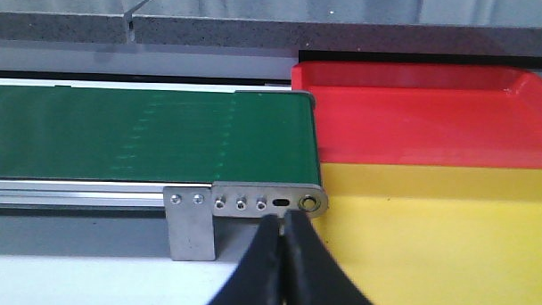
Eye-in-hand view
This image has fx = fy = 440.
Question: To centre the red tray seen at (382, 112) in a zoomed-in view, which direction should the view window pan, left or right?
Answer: right

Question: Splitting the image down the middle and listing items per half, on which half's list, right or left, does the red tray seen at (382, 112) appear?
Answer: right

